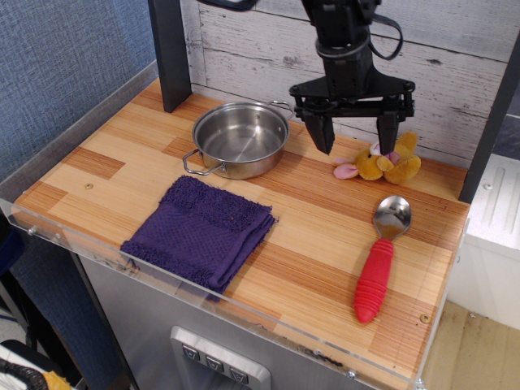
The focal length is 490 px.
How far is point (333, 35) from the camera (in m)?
0.359
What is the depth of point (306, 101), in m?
0.424
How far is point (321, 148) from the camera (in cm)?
44.9
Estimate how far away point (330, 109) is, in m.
0.421
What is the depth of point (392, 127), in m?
0.403
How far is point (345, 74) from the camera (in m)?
0.381
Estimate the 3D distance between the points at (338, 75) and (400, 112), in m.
0.062
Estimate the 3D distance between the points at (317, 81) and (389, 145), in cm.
8.2
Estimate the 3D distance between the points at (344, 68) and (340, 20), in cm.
4.1
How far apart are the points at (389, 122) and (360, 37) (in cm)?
7.4
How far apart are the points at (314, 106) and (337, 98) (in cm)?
2.7
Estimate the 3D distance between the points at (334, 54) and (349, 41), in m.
0.014
